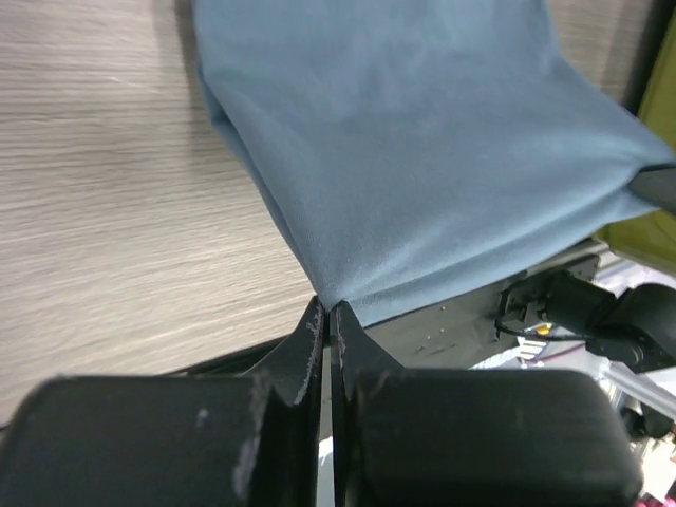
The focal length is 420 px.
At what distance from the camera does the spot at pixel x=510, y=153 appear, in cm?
24.7 cm
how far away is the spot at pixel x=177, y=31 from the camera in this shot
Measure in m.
0.203 m
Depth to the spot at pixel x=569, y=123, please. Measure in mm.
271 mm
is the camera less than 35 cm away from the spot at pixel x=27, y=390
Yes
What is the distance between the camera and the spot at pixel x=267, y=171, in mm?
182 mm
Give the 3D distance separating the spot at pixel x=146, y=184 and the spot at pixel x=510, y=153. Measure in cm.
20.9 cm
